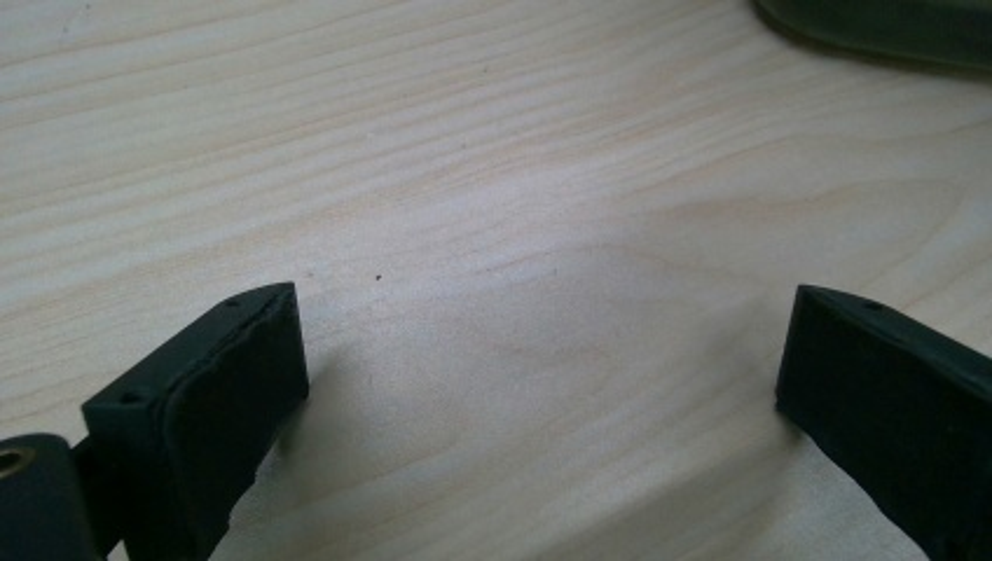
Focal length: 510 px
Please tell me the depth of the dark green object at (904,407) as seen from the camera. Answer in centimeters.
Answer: The picture puts the dark green object at (904,407) at a depth of 7.1 cm.
